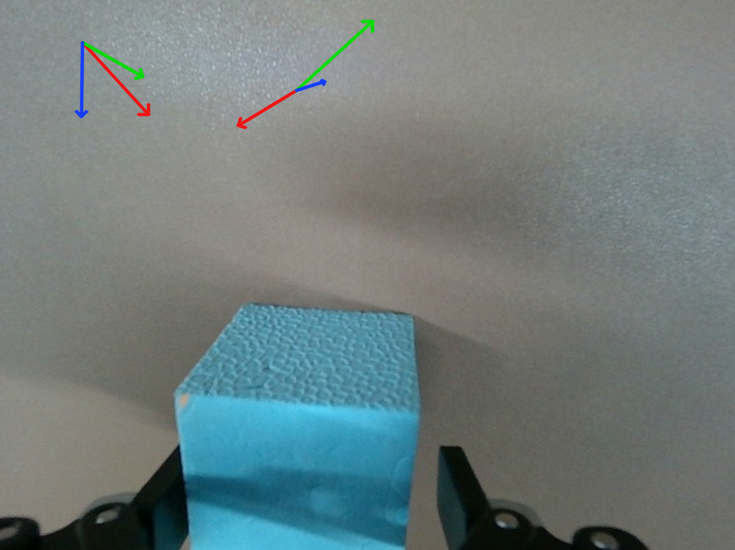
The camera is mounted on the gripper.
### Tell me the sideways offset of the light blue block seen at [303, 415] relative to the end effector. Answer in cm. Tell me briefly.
0.1cm left or so.

